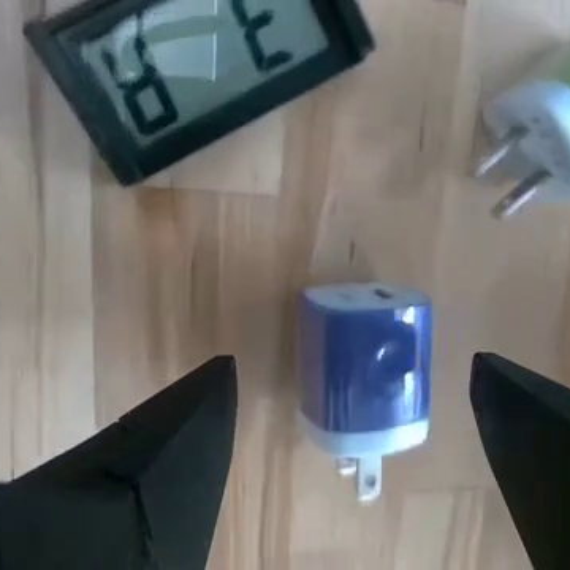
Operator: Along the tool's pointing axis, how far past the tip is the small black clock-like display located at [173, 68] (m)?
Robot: 0.018
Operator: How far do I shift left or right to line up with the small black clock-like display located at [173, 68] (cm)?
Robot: 4.0 left
